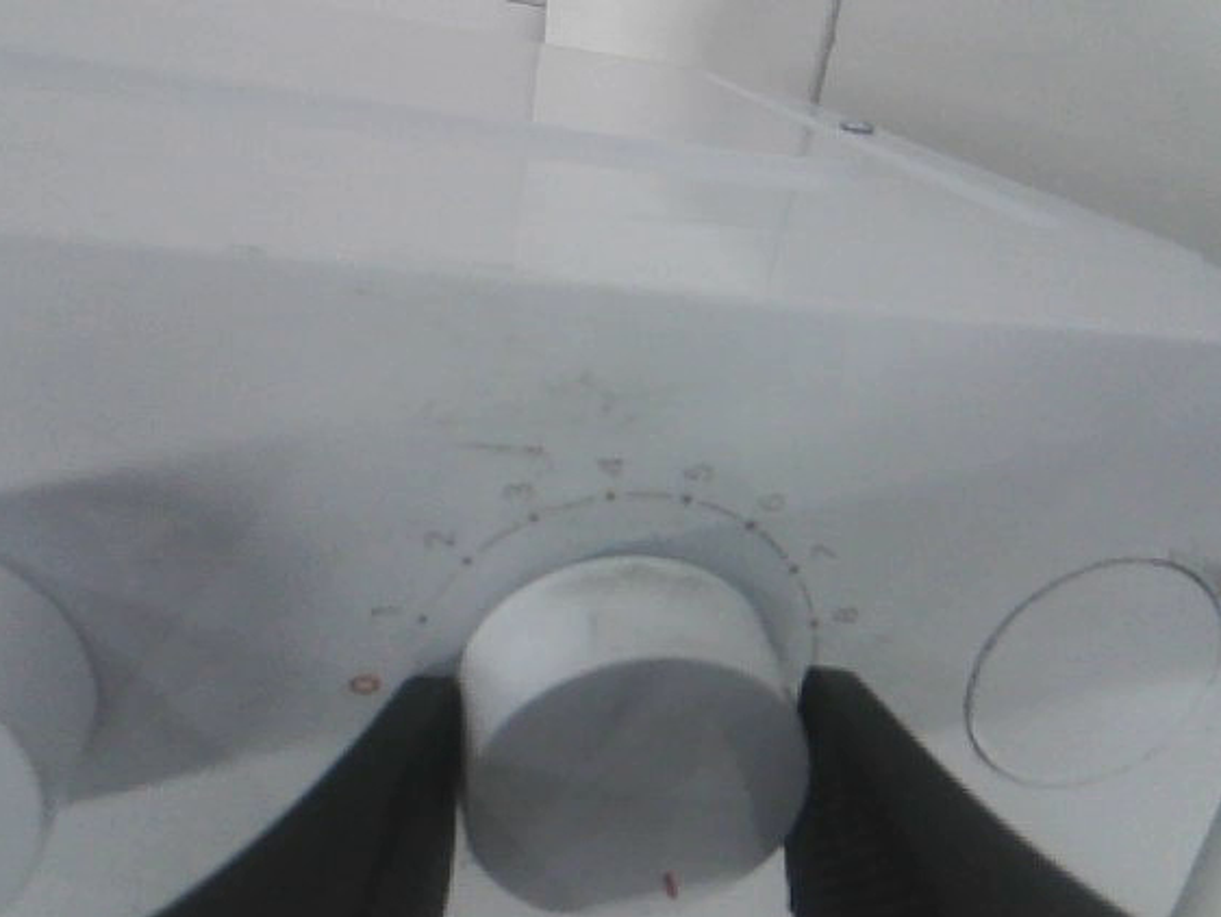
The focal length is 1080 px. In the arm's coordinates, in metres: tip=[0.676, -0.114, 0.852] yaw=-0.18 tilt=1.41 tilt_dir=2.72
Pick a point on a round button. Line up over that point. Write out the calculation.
Round button: pixel (1093, 672)
Going straight down, the gripper lands at: (992, 737)
Error right in the image ≈ -0.001 m
Error up in the image ≈ 0.007 m
Image right, in the arm's axes = (cos(yaw), sin(yaw)) = (cos(-0.18), sin(-0.18)) = (0.984, -0.179)
Image up, in the arm's axes = (-sin(yaw), cos(yaw)) = (0.179, 0.984)
Move = error right × image right + error up × image up = -0.001 × (0.984, -0.179) + 0.007 × (0.179, 0.984) = (0.000, 0.007) m
New position = tip + move = (0.676, -0.114) + (0.000, 0.007) = (0.676, -0.107) m
Distance to move = √(0.000² + 0.007²) = 0.007 m
Already lined up (within 0.02 m)? 0.007 < 0.02, so yes
